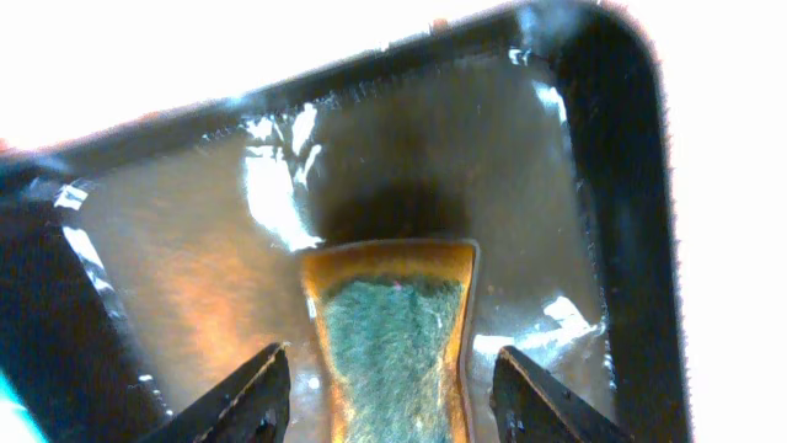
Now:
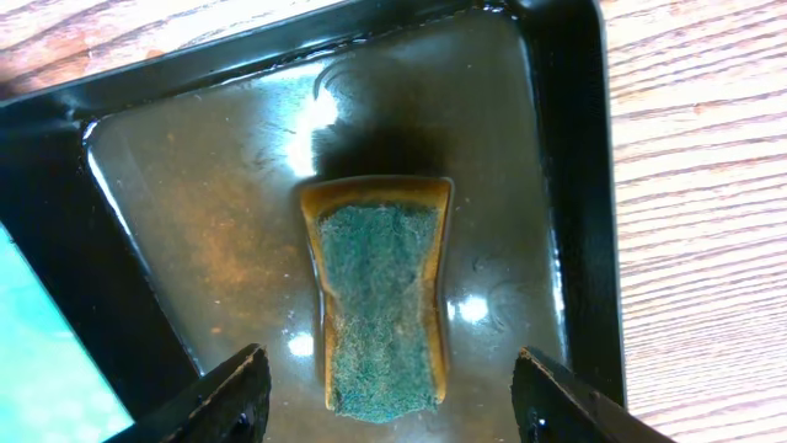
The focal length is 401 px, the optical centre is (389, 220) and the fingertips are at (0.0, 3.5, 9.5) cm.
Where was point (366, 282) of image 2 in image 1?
[379, 370]
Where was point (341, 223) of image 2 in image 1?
[349, 302]
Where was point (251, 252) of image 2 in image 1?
[249, 328]
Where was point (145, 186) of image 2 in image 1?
[133, 257]
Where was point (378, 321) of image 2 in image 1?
[394, 417]
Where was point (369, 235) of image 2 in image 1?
[382, 317]
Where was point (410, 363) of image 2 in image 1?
out of view
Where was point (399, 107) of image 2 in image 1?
[410, 163]
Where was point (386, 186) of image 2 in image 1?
[401, 254]
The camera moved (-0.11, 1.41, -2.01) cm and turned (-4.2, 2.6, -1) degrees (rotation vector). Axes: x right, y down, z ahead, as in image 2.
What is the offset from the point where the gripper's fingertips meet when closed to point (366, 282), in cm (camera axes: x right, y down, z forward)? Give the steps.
Match in image 1: (379, 370)
Lens distortion: small
Without the rotation = (379, 370) rotated by (4.2, -2.6, 1) degrees = (359, 337)
Disparity in y = 337 - 282 = 55 px
Pixels from centre = 337 - 220 = 117 px
Depth = (focal length × move down - pixels from centre × move ahead) / disparity = (401 × 1.41 - 117 × (-2.01)) / 55 = (565.41 - (-235.17)) / 55 = 800.58 / 55 = 14.6 cm
Right of the camera = (x - centre x) × depth / focal length = (366 - 389) × 14.6 / 401 = -0.8 cm
Down from the camera = (y - centre y) × depth / focal length = (282 - 220) × 14.6 / 401 = 2.3 cm
From the fingertips = (right, down, depth) - fingertips = (-0.8, 2.3, 14.6) - (0.0, 3.5, 9.5) = (-0.8, -1.2, 5.1) cm
Would the fingertips close on that exact spot? no
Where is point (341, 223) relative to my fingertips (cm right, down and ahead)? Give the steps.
Match in image 1: (349, 302)
Lens distortion: small
Without the rotation = (349, 302) rotated by (4.2, -2.6, 1) degrees = (330, 271)
Disparity in y = 271 - 223 = 48 px
Pixels from centre = 271 - 220 = 51 px
Depth = (focal length × move down - pixels from centre × move ahead) / disparity = (401 × 1.41 - 51 × (-2.01)) / 48 = (565.41 - (-102.51)) / 48 = 667.92 / 48 = 13.9 cm
Right of the camera = (x - centre x) × depth / focal length = (341 - 389) × 13.9 / 401 = -1.7 cm
Down from the camera = (y - centre y) × depth / focal length = (223 - 220) × 13.9 / 401 = 0.1 cm
From the fingertips = (right, down, depth) - fingertips = (-1.7, 0.1, 13.9) - (0.0, 3.5, 9.5) = (-1.7, -3.4, 4.4) cm
Would the fingertips close on that exact spot? no
